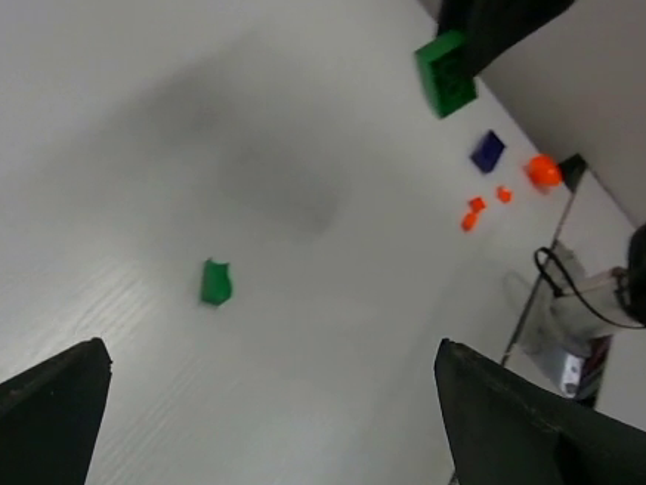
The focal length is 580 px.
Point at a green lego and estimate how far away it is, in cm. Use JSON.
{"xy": [448, 90], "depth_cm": 39.5}
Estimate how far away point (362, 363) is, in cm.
47.9
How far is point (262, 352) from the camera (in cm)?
42.8
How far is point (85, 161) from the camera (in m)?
0.41
